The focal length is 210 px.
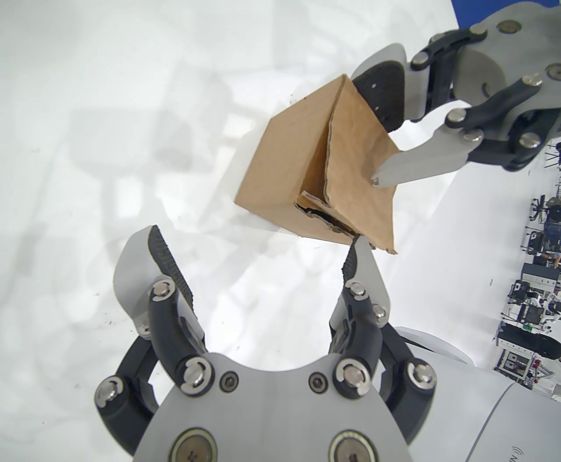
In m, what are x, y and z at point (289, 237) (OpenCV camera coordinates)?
(0.017, 0.001, 0.209)

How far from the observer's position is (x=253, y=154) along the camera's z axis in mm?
176

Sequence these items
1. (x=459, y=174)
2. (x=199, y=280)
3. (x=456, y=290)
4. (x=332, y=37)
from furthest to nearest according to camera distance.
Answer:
(x=456, y=290)
(x=459, y=174)
(x=332, y=37)
(x=199, y=280)

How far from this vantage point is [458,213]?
211.8cm

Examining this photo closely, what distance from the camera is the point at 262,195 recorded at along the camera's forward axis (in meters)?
0.14

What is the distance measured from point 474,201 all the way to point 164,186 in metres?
3.27

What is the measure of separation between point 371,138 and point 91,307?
0.21m

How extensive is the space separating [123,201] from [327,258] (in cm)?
19.8

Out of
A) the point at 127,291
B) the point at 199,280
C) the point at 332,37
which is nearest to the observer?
the point at 127,291

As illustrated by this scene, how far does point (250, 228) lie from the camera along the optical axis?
0.18m

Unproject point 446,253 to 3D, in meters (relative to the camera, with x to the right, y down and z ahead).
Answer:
(1.831, 0.181, 2.137)

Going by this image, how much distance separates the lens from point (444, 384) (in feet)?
0.95

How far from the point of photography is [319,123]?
114 millimetres

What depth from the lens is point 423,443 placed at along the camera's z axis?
0.858ft

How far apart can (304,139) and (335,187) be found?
0.04m

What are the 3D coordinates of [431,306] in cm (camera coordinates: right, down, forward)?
(170.4, 75.0, 218.4)

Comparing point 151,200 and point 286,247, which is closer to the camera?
point 151,200

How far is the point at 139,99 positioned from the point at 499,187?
4.30m

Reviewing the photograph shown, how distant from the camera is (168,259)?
0.299ft

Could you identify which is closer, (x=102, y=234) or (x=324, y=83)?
(x=102, y=234)

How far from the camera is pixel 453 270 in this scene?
7.722 ft

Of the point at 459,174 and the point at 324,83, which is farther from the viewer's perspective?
the point at 459,174

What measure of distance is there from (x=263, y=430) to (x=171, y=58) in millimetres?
200
